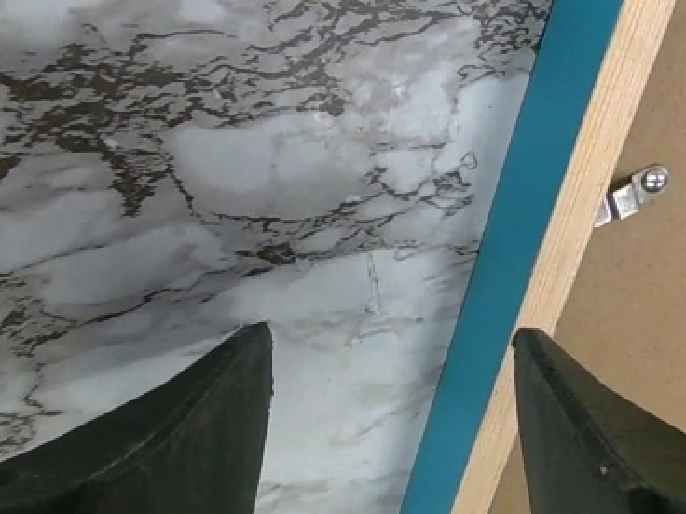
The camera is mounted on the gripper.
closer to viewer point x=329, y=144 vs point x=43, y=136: point x=43, y=136
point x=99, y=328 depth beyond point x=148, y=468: 62 mm
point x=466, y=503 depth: 196 mm
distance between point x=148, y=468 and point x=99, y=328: 68 mm
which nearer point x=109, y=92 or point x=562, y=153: point x=109, y=92
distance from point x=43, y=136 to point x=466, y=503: 139 mm
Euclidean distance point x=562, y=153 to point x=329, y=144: 50 mm
